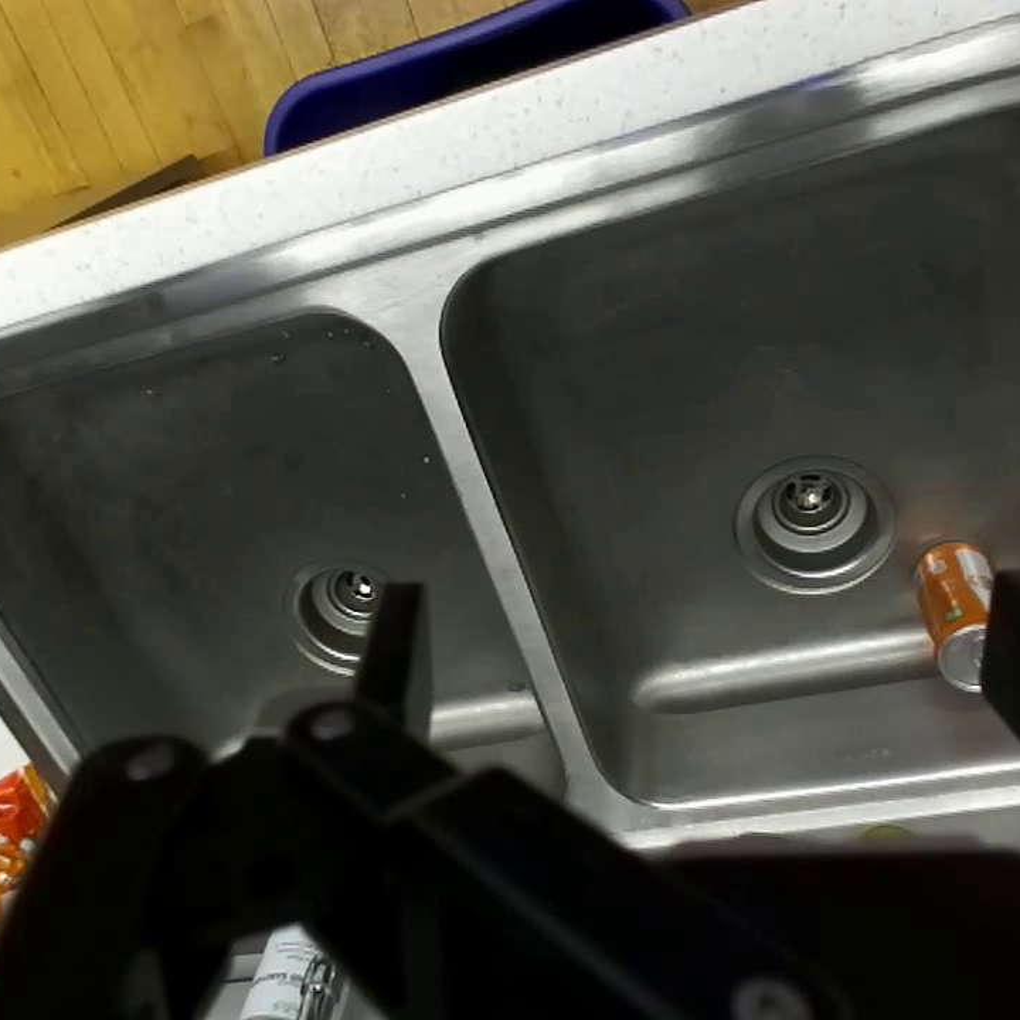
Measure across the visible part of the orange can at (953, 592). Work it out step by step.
Physical size: about 9.9 cm
Edge pixels: (953, 541), (953, 684)
Size in the image = 684 - 541 = 143 px
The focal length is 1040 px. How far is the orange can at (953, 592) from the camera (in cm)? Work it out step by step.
Depth = focal length * physical size / size in the image = 1040 * 9.9 / 143 = 72.0 cm
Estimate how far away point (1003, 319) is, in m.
0.626
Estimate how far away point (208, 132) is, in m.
1.502
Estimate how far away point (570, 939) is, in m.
0.078
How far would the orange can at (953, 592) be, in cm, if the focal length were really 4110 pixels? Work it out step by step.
Depth = focal length * physical size / size in the image = 4110 * 9.9 / 143 = 284.5 cm
